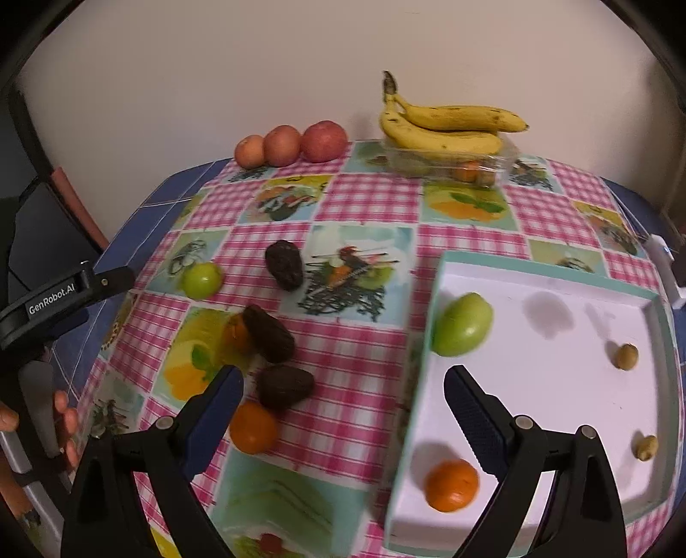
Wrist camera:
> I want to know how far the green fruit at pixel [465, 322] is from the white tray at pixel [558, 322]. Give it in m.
I get 0.110 m.
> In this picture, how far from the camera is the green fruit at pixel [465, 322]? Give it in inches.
The camera is 6.4 in from the green fruit at pixel [465, 322].
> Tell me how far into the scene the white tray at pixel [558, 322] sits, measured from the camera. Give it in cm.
That's 17.4 cm.
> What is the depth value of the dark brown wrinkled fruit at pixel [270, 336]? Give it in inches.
7.4 in, roughly.
